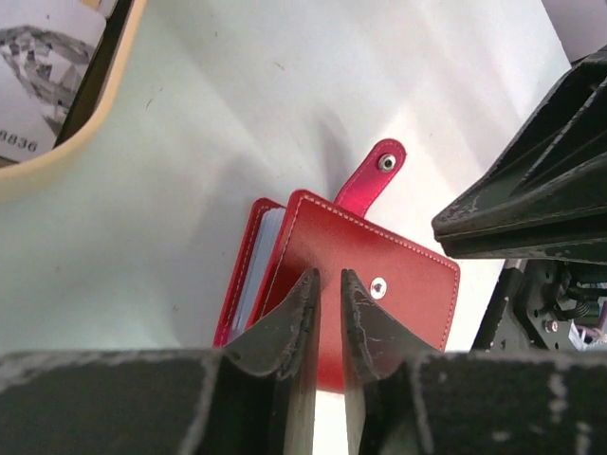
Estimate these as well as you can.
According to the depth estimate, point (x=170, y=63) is seventeen centimetres from the camera.
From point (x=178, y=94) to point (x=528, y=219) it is fourteen centimetres.
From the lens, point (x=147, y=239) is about sixteen centimetres away.
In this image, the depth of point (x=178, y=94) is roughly seventeen centimetres.
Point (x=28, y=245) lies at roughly fourteen centimetres from the camera.
